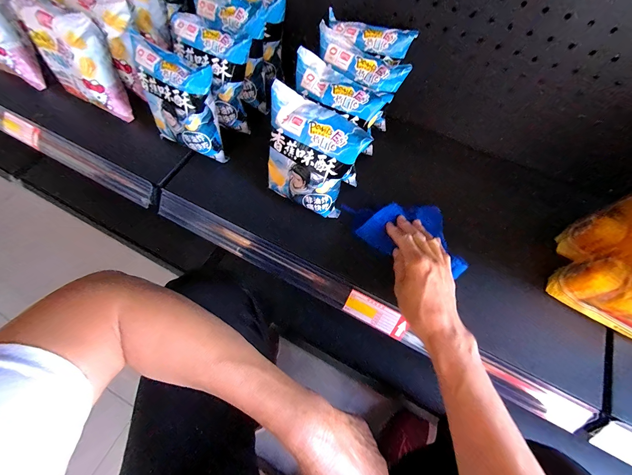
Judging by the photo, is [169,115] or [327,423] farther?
[169,115]

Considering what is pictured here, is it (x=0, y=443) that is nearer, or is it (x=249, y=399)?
(x=0, y=443)

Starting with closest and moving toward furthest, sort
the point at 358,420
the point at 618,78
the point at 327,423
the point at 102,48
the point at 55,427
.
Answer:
the point at 55,427
the point at 327,423
the point at 358,420
the point at 618,78
the point at 102,48

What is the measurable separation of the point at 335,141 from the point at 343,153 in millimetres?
17

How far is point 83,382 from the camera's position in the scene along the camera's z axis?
0.647 ft

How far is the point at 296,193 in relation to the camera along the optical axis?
39.0 cm

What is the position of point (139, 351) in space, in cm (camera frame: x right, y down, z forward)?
(-15.0, 9.7, 22.7)

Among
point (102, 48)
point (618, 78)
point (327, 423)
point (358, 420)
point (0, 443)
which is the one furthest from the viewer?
point (102, 48)

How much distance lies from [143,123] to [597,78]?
70.8 centimetres

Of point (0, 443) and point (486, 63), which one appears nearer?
point (0, 443)

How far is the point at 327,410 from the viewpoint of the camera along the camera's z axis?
0.828 ft

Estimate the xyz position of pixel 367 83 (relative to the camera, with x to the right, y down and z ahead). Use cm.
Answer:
(7.2, -21.1, 36.8)

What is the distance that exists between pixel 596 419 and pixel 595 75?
43.2 centimetres

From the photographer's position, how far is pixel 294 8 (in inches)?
17.18

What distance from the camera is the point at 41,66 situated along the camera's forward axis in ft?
1.666

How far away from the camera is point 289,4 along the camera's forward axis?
0.434 metres

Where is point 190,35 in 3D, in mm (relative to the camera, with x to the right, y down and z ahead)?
(-184, -296, 393)

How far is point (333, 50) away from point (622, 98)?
0.379 metres

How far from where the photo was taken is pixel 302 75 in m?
0.358

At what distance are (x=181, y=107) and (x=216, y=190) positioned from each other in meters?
0.169

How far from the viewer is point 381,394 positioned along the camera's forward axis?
67.3cm

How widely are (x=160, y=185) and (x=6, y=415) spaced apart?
1.184 ft

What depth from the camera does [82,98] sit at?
1.571ft
